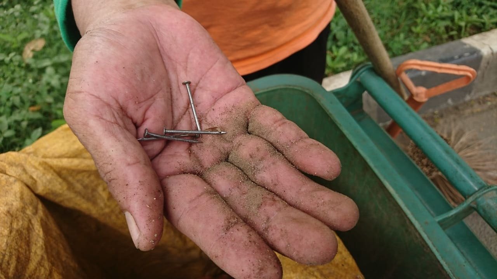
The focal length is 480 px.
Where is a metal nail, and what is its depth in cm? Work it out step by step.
Position in the image: (193, 132)
Opposite edges: (164, 131), (225, 133)
Apparent size = √((225 - 164)² + (133 - 131)²) = 61 px
Actual size ≈ 3.8 cm
Distance = focal length · actual size / apparent size = 480 · 3.8 / 61 = 29.9 cm
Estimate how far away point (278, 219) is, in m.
0.249
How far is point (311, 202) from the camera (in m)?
0.256
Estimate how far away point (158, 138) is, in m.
0.287
